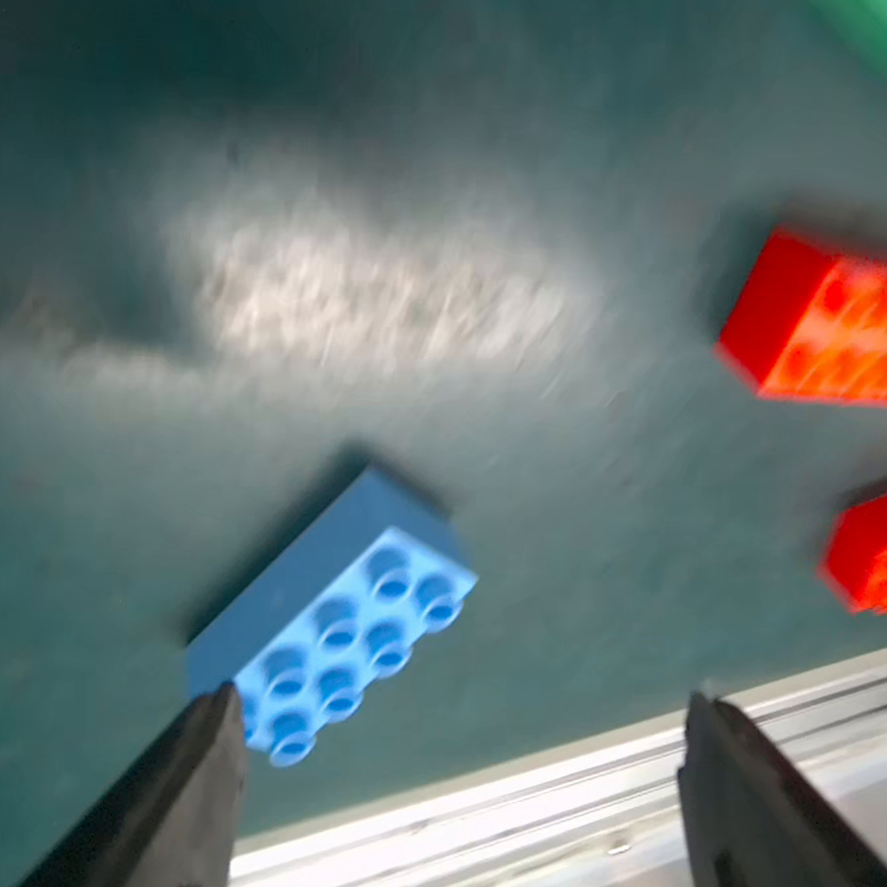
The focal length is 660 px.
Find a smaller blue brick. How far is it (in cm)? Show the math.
Location: (367, 586)
Edge pixels: (273, 560), (387, 676)
Span in pixels = sqrt((387 - 273)^2 + (676 - 560)^2) = 163 px
True span ≈ 3.6 cm
Distance = focal length * true span / span in pixels = 660 * 3.6 / 163 = 14.6 cm
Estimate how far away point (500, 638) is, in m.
0.202
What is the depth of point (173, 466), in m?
0.132
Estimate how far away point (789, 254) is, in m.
0.154
